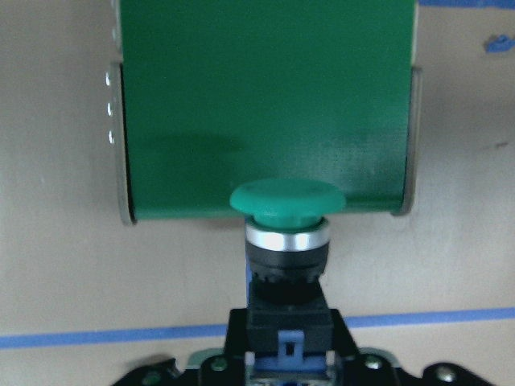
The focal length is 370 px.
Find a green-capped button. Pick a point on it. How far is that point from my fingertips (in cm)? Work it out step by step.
Where the fingertips would meet: at (288, 328), depth: about 16.0 cm
Green-capped button: at (285, 204), depth: about 12.9 cm
Ahead = object depth - fingertip depth = 12.9 - 16.0 = -3.1 cm
Right of the fingertips: about -0.3 cm
Down from the fingertips: about -5.4 cm
Straight-line distance = sqrt(ahead^2 + right^2 + down^2) = sqrt((-3.1)^2 + (-0.3)^2 + (-5.4)^2) = 6.2 cm
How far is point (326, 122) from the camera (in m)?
0.196
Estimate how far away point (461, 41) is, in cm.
27.1
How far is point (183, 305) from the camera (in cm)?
27.9
